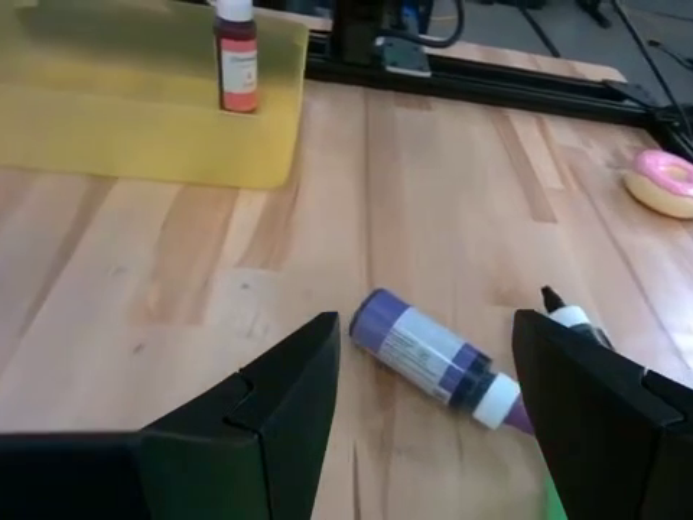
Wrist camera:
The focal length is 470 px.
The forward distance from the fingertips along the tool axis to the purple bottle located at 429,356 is 118 mm.
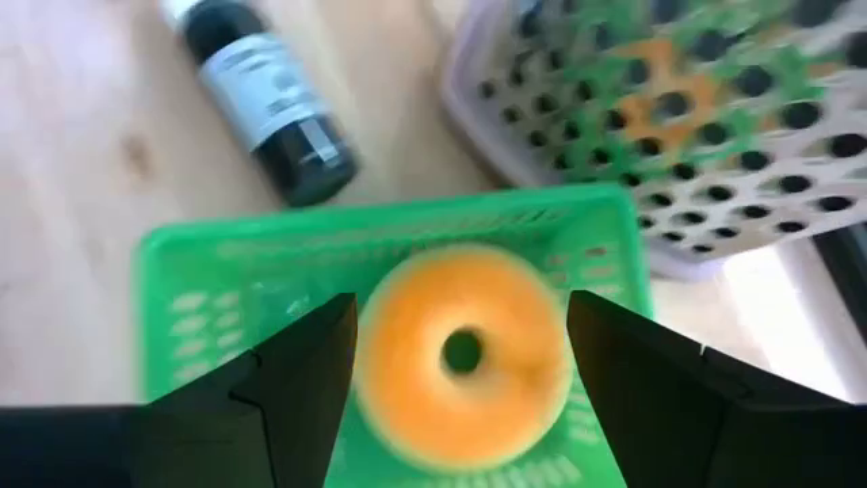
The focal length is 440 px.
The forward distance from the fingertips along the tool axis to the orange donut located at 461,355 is 42 mm.
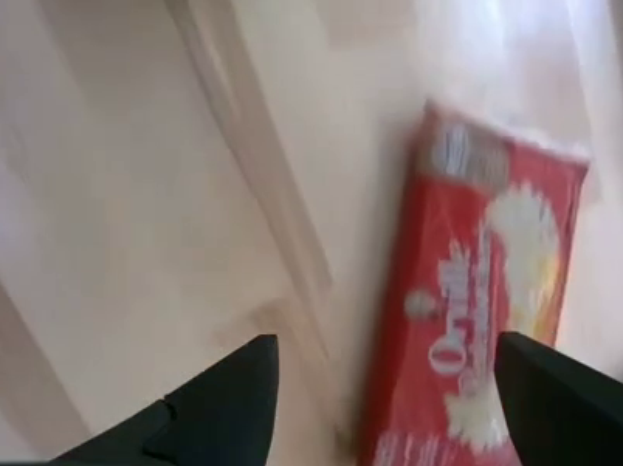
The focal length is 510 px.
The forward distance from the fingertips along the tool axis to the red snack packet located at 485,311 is 108 mm.
